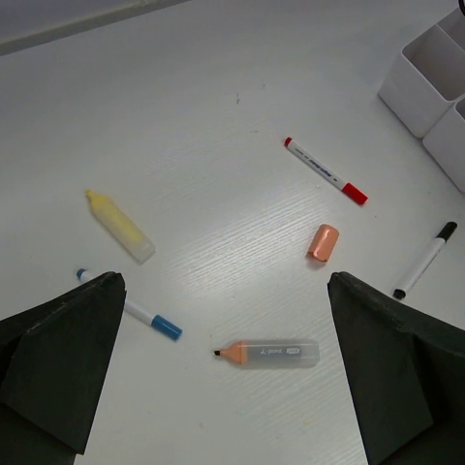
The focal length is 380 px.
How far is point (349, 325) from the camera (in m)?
0.12
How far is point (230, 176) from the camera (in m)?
0.45
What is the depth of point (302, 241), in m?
0.42
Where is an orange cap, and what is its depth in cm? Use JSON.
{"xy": [325, 241], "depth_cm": 41.3}
